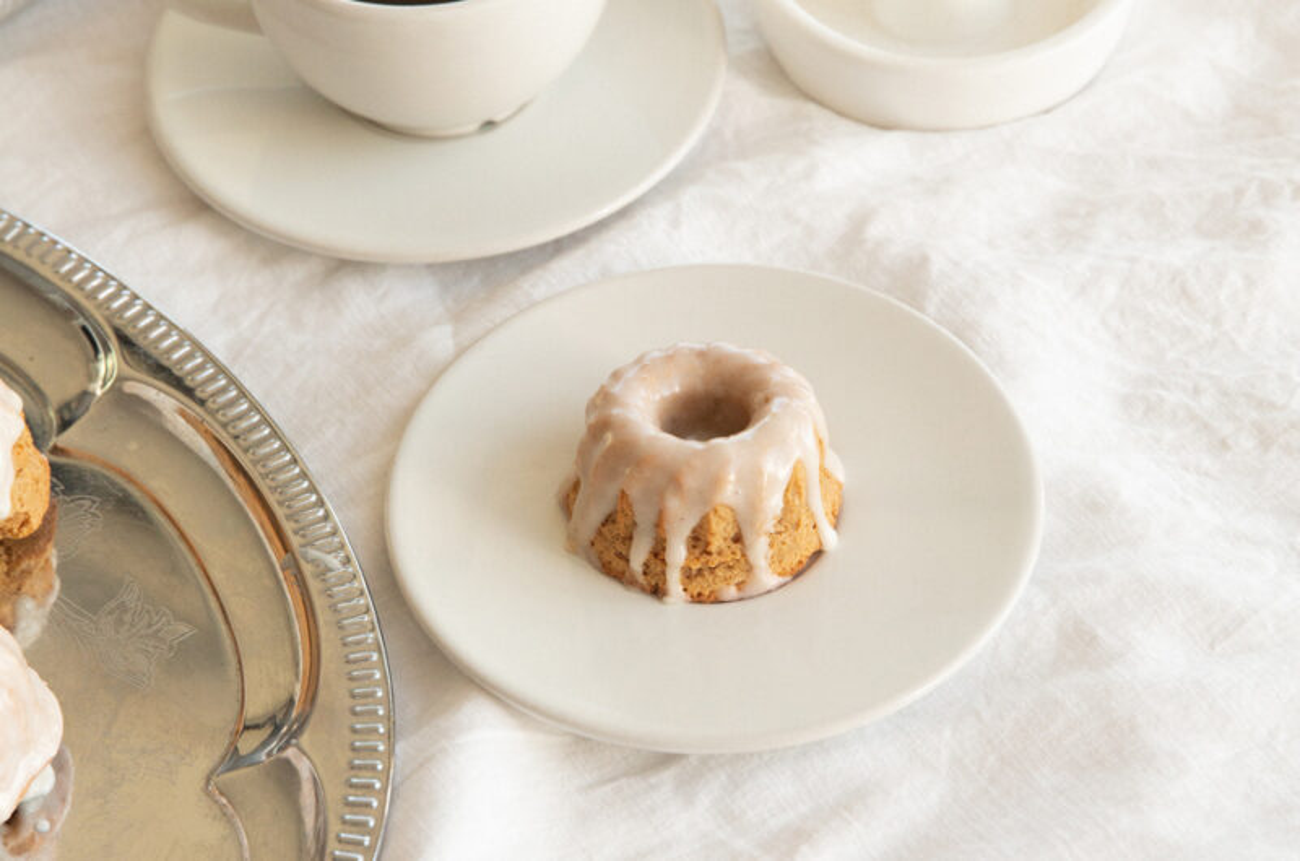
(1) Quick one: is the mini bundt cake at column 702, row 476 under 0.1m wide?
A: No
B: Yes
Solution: B
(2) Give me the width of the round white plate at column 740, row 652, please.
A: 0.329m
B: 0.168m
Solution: B
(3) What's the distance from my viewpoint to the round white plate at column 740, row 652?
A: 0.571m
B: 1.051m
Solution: A
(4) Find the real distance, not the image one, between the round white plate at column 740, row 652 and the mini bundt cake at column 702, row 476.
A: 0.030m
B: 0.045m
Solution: B
